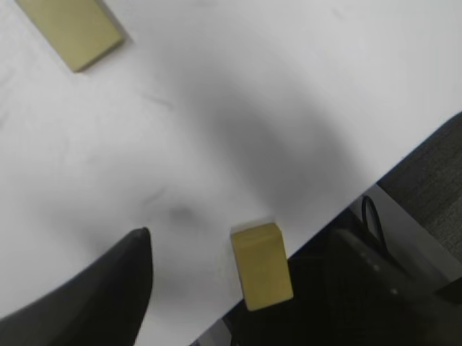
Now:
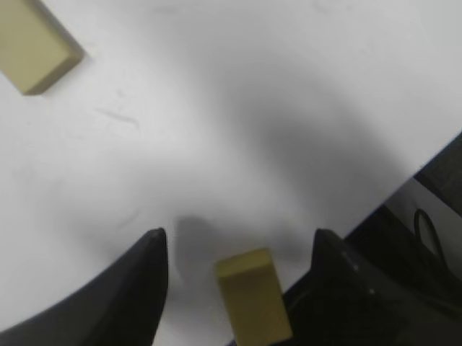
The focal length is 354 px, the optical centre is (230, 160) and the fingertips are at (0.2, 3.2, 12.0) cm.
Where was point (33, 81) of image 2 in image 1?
[85, 60]
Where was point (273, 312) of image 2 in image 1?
[279, 276]
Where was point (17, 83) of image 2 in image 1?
[68, 60]
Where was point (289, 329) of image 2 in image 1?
[291, 290]
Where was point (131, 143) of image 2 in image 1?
[164, 124]
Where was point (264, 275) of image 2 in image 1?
[274, 245]
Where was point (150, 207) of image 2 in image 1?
[176, 184]
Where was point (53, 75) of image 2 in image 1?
[101, 55]
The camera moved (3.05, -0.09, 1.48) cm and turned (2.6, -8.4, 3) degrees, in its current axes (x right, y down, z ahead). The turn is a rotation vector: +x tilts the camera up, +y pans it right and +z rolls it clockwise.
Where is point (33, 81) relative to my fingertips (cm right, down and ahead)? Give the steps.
Match in image 1: (85, 60)
Lens distortion: small
With the camera's turn undone = (85, 60) rotated by (-2.6, 8.4, -3) degrees = (140, 87)
Disparity in x = 140 - 33 = 107 px
Pixels from centre = 140 - 230 = -90 px
Depth = (focal length * move right - pixels from centre * move ahead) / disparity = (354 * 3.05 - (-90) * 1.48) / 107 = (1079.7 - (-133.2)) / 107 = 1212.9 / 107 = 11.3 cm
Right of the camera = (x - centre x) * depth / focal length = (33 - 230) * 11.3 / 354 = -6.3 cm
Down from the camera = (y - centre y) * depth / focal length = (81 - 160) * 11.3 / 354 = -2.5 cm
From the fingertips = (right, down, depth) - fingertips = (-6.3, -2.5, 11.3) - (0.2, 3.2, 12.0) = (-6.5, -5.7, -0.7) cm
Would closing now pinch that exact spot? no
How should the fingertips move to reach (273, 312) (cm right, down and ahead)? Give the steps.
Match in image 1: (279, 276)
Lens distortion: small
With the camera's turn undone = (279, 276) rotated by (-2.6, 8.4, -3) degrees = (341, 294)
Disparity in x = 341 - 273 = 68 px
Pixels from centre = 341 - 230 = 111 px
Depth = (focal length * move right - pixels from centre * move ahead) / disparity = (354 * 3.05 - 111 * 1.48) / 68 = (1079.7 - 164.28) / 68 = 915.42 / 68 = 13.5 cm
Right of the camera = (x - centre x) * depth / focal length = (273 - 230) * 13.5 / 354 = 1.6 cm
Down from the camera = (y - centre y) * depth / focal length = (312 - 160) * 13.5 / 354 = 5.8 cm
From the fingertips = (right, down, depth) - fingertips = (1.6, 5.8, 13.5) - (0.2, 3.2, 12.0) = (1.4, 2.6, 1.5) cm
Would closing now pinch that exact spot? no
